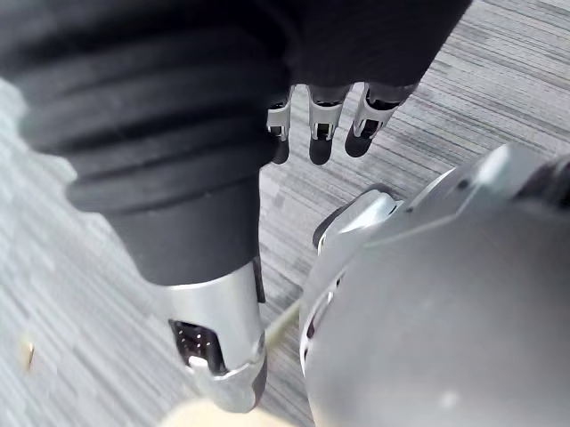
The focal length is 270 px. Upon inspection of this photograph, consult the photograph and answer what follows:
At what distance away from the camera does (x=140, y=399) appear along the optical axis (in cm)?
80.6

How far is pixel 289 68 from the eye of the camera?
65 mm

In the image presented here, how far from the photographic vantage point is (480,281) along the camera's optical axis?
94 millimetres

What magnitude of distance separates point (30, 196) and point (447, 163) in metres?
1.394

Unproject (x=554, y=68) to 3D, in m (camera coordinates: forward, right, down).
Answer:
(0.481, 0.512, -0.286)

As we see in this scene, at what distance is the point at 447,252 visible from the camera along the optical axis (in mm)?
109

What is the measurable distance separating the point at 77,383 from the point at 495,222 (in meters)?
1.236

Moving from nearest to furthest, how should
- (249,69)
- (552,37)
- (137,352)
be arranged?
(249,69) < (552,37) < (137,352)

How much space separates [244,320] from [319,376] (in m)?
0.084

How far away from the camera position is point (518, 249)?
0.300 feet

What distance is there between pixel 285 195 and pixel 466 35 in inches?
19.38

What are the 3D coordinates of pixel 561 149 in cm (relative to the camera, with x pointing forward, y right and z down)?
(47.5, 51.1, -13.3)

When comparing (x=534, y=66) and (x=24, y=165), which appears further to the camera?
(x=24, y=165)

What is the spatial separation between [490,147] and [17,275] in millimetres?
1572

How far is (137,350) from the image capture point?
81.7 centimetres

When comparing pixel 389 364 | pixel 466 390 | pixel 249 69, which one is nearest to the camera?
pixel 249 69

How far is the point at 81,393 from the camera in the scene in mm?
901

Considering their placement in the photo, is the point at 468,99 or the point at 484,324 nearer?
the point at 484,324

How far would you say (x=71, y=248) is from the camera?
947 millimetres

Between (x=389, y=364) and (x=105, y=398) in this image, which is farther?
(x=105, y=398)

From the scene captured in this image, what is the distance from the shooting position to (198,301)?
2.62 inches

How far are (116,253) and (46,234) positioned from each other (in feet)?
1.207

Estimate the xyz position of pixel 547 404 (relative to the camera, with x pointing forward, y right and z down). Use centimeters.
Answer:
(6.8, 7.1, 4.8)
